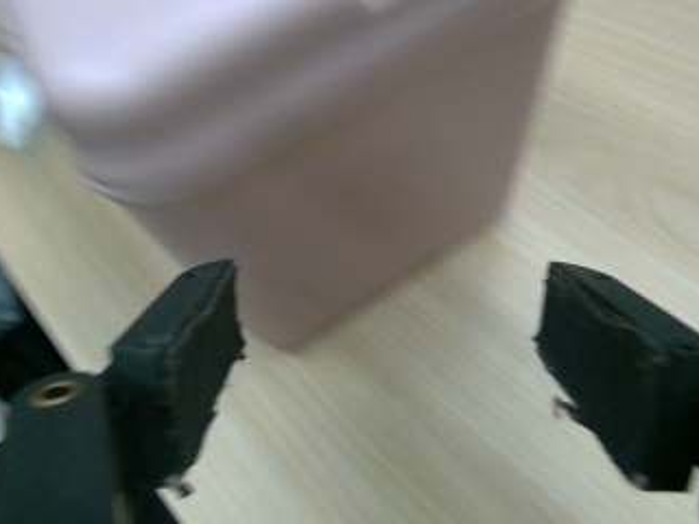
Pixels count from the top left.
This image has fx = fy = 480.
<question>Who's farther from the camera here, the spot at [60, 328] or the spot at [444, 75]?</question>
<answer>The spot at [60, 328].</answer>
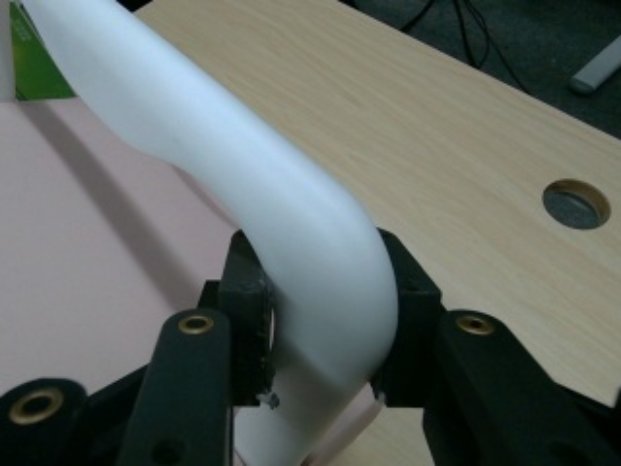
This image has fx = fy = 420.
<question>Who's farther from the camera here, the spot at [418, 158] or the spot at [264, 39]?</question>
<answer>The spot at [264, 39].</answer>
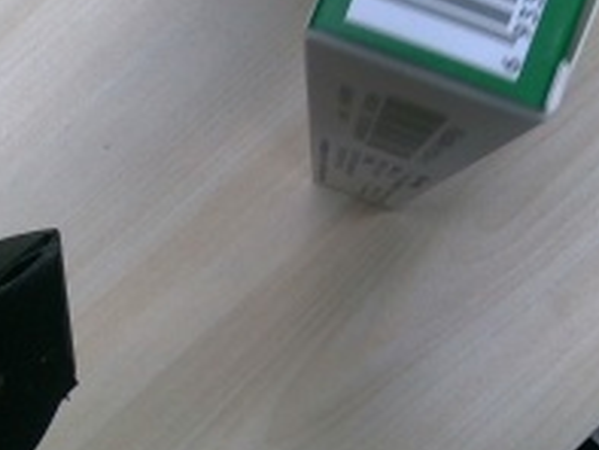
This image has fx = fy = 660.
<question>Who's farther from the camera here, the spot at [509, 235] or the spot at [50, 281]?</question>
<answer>The spot at [509, 235].</answer>
